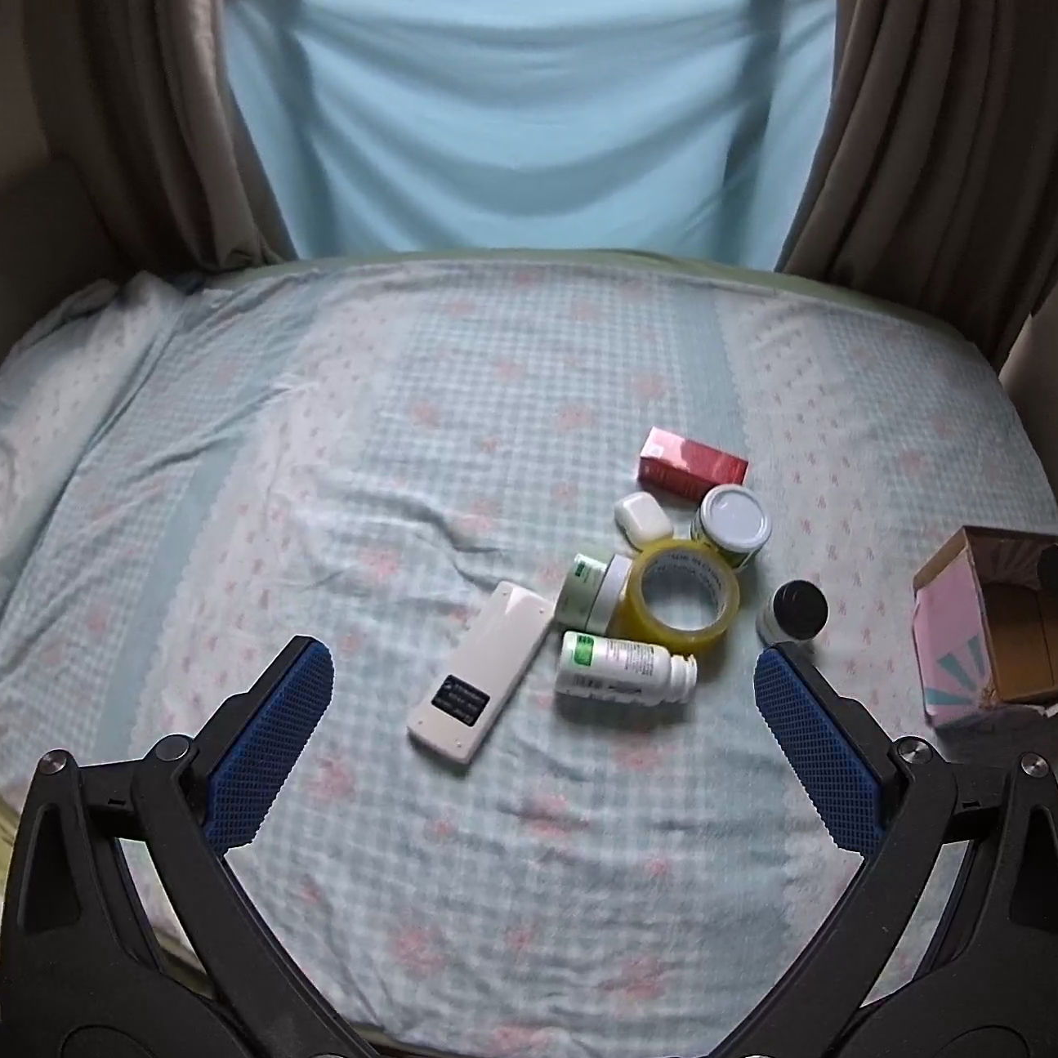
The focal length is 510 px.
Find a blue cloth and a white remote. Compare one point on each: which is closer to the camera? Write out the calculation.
Blue cloth: at (666, 127), depth ≈ 75.5 cm
White remote: at (493, 654), depth ≈ 38.9 cm
Comparison: 38.9 < 75.5
Closer to the camera: white remote
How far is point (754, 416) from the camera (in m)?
0.560
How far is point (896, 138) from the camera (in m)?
0.514
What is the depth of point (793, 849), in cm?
29.5
